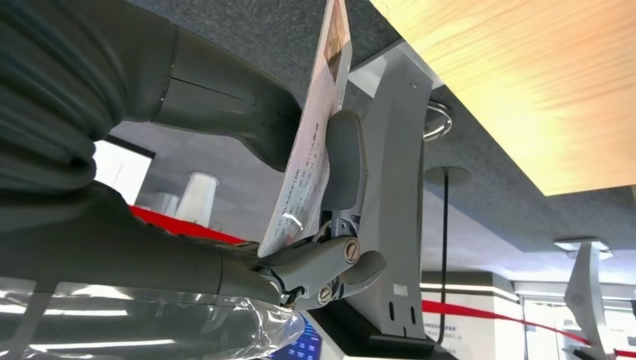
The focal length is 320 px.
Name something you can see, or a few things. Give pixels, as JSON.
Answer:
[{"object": "ID card", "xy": [310, 142]}]

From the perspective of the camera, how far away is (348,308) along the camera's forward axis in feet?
3.020
